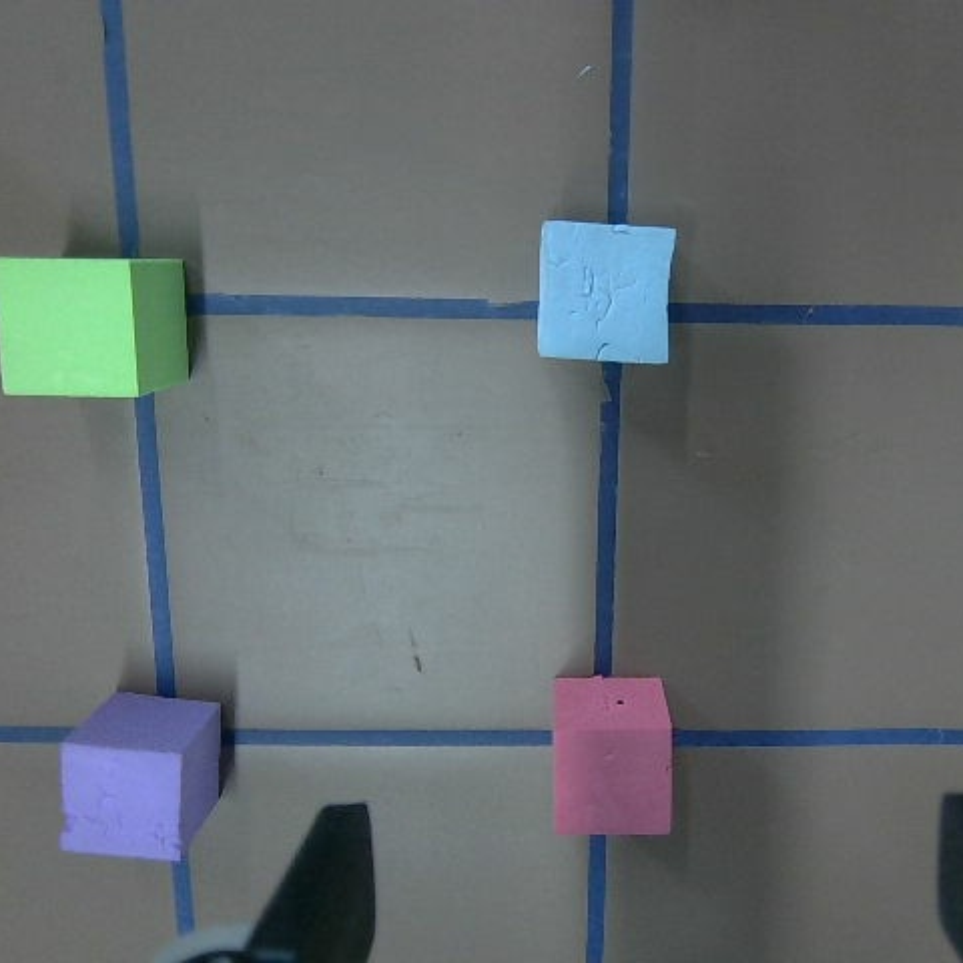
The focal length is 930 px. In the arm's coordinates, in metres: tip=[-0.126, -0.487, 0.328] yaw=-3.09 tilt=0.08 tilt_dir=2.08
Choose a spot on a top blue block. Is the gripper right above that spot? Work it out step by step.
Top blue block: pixel (604, 271)
Going straight down, the gripper lands at: (581, 474)
Offset right in the picture ≈ 0.010 m
Offset up in the picture ≈ 0.103 m
Picture right, in the arm's axes = (cos(yaw), sin(yaw)) = (cos(-3.09), sin(-3.09)) = (-0.999, -0.052)
Picture up, in the arm's axes = (-sin(yaw), cos(yaw)) = (0.052, -0.999)
Move = offset right × picture right + offset up × picture up = 0.010 × (-0.999, -0.052) + 0.103 × (0.052, -0.999) = (-0.005, -0.103) m
Goal = tip + move = (-0.126, -0.487) + (-0.005, -0.103) = (-0.131, -0.590) m
Length of the move = √((-0.005)² + (-0.103)²) = 0.103 m
Lined up (within 0.02 m)? 0.103 ≥ 0.02, so no
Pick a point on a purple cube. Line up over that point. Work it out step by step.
Purple cube: pixel (141, 761)
Going straight down, the gripper lands at: (581, 474)
Offset right in the picture ≈ -0.220 m
Offset up in the picture ≈ -0.127 m
Picture right, in the arm's axes = (cos(yaw), sin(yaw)) = (cos(-3.09), sin(-3.09)) = (-0.999, -0.052)
Picture up, in the arm's axes = (-sin(yaw), cos(yaw)) = (0.052, -0.999)
Move = offset right × picture right + offset up × picture up = -0.220 × (-0.999, -0.052) + (-0.127) × (0.052, -0.999) = (0.213, 0.138) m
Goal = tip + move = (-0.126, -0.487) + (0.213, 0.138) = (0.087, -0.349) m
Length of the move = √(0.213² + 0.138²) = 0.254 m
Lined up before the move (within 0.02 m)? 0.254 ≥ 0.02, so no
